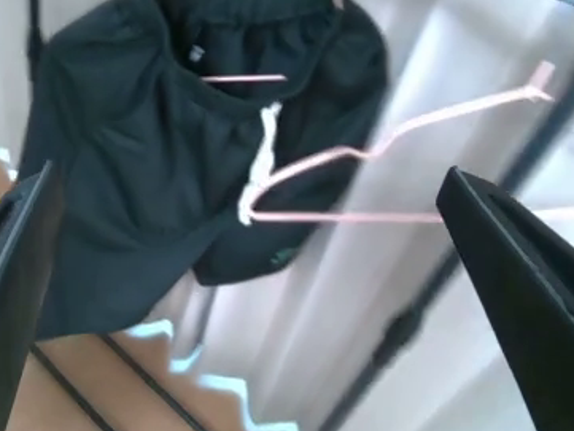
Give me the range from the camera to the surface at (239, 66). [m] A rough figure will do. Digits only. 0.6
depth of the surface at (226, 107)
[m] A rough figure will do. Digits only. 0.6
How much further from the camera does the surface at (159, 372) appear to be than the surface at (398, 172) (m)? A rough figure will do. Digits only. 0.6
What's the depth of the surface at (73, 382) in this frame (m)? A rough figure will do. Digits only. 1.3
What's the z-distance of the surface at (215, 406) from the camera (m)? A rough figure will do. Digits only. 1.4
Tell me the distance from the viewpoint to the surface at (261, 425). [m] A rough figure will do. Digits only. 1.3
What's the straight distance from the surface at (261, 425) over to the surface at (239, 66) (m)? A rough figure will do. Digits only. 1.0
